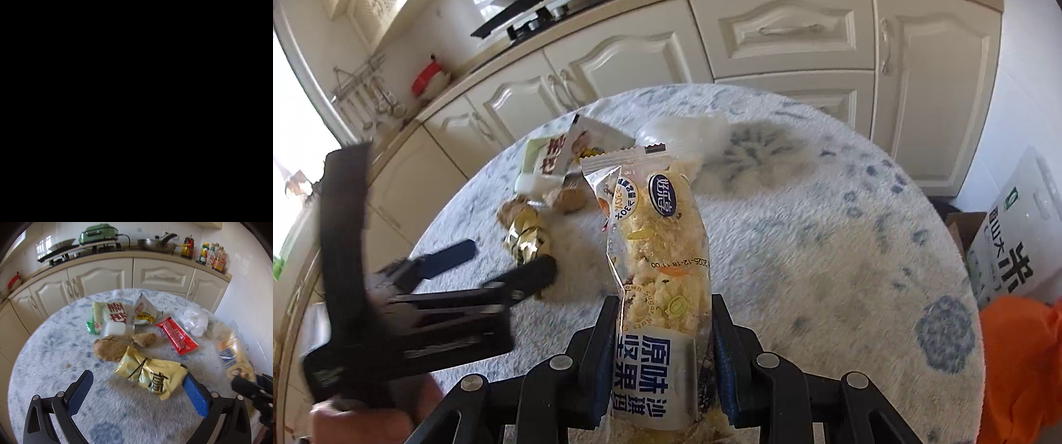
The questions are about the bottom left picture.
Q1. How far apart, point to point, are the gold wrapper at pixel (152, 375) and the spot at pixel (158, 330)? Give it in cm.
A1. approx. 9.0 cm

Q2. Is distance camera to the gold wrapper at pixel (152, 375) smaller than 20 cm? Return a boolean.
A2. true

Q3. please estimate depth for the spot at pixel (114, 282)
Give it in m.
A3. approx. 0.557 m

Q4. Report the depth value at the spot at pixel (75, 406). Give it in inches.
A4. approx. 2.5 in

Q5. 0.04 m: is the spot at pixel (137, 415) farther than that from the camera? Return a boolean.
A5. true

